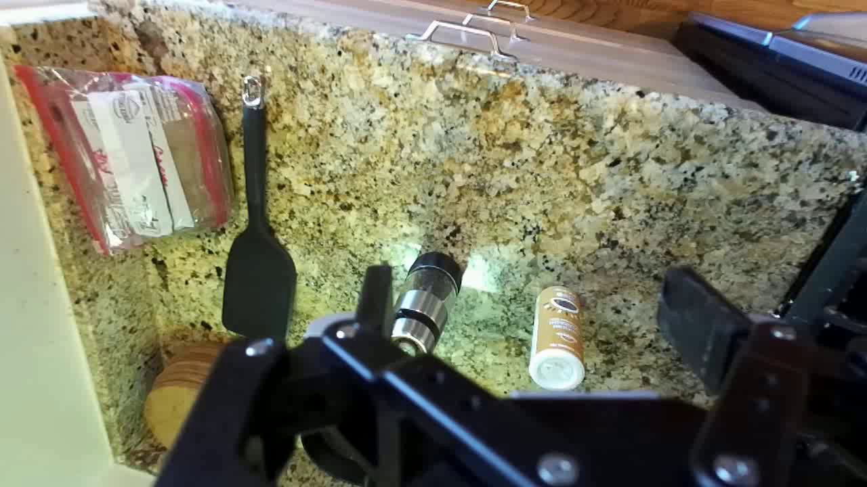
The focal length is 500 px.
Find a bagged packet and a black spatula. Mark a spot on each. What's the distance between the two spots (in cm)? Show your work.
Bagged packet: at (135, 159), depth ≈ 49.9 cm
Black spatula: at (257, 270), depth ≈ 62.4 cm
Offset in the image plane ≈ 14.1 cm
Depth offset = 62.4 − 49.9 = 12.5 cm
Straight-line distance = √(offset in the image plane² + depth offset²) = √(14.1² + 12.5²) = 18.8 cm
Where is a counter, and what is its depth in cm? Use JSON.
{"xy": [620, 216], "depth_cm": 49.6}
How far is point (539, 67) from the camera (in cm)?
45.5
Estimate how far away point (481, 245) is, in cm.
54.5
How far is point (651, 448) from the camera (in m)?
0.08
